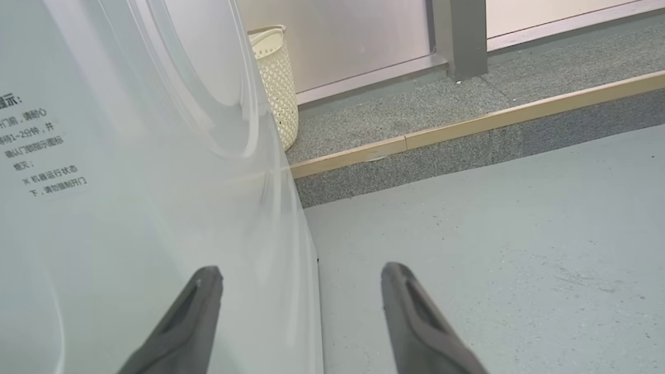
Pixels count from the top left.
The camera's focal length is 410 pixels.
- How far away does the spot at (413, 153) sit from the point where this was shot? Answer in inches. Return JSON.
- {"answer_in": 36.1}
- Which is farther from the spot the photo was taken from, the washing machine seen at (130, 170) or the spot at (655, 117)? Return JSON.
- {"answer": "spot at (655, 117)"}
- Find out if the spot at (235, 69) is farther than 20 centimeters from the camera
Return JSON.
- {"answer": true}
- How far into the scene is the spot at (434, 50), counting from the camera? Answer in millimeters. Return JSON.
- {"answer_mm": 1093}
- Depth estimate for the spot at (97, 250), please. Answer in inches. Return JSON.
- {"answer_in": 8.2}
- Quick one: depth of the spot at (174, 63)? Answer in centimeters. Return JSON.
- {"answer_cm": 27.0}
